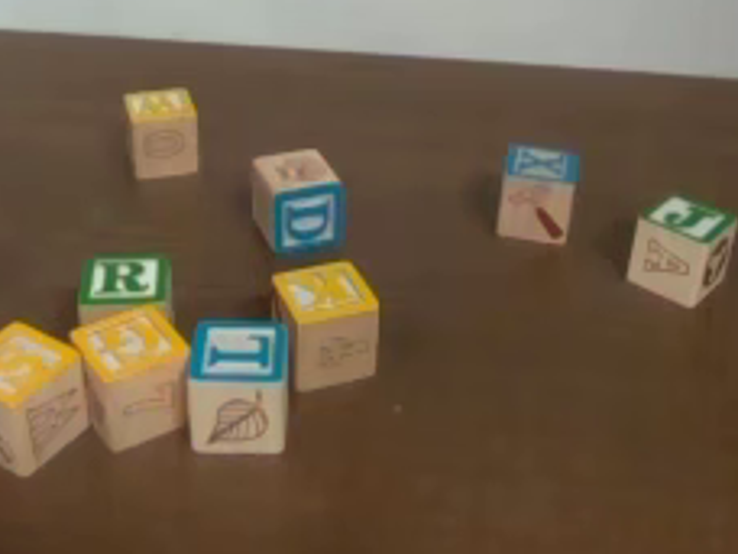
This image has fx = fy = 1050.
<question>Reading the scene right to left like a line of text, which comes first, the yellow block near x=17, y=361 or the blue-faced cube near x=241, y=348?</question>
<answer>The blue-faced cube</answer>
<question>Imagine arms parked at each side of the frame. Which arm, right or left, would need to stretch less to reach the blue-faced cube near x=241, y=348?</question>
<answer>Left</answer>
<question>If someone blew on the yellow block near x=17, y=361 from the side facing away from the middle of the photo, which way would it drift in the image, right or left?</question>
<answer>Right</answer>
